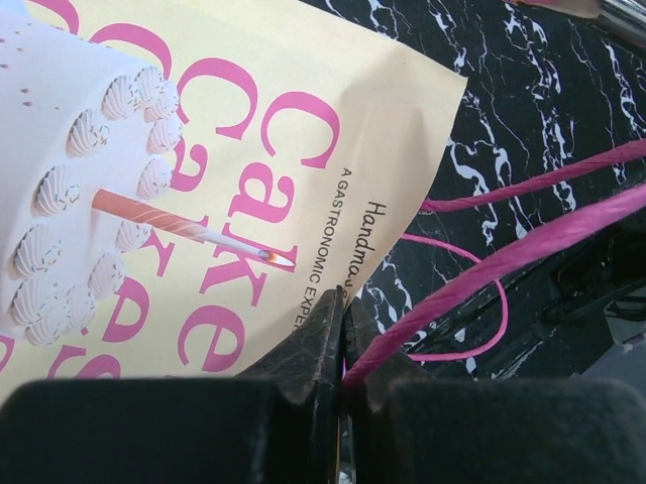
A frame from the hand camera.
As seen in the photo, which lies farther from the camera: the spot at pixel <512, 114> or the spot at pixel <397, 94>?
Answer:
the spot at pixel <512, 114>
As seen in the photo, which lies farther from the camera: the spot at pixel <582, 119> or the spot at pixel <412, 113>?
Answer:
the spot at pixel <582, 119>
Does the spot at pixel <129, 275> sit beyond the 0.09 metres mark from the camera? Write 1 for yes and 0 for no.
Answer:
1
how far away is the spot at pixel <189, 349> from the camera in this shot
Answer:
approximately 0.149 metres
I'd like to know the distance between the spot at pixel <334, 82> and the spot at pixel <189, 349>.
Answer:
approximately 0.108 metres
